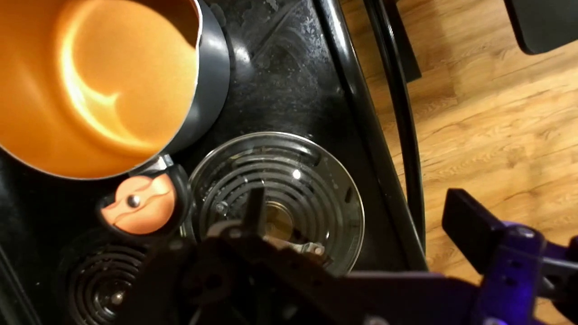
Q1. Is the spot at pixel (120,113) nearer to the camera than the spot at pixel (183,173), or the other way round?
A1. the spot at pixel (183,173)

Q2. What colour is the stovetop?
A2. The stovetop is black.

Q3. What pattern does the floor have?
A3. The floor has a wood grain pattern.

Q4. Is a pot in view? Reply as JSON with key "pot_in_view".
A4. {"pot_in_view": true}

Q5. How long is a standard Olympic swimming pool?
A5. 50 metres

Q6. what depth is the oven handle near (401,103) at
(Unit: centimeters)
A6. about 46.8 cm

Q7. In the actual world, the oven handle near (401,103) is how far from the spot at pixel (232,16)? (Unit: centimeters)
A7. about 25.4 cm

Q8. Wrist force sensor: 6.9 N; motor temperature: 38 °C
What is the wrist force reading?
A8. The wrist force reading is 6.9 N.

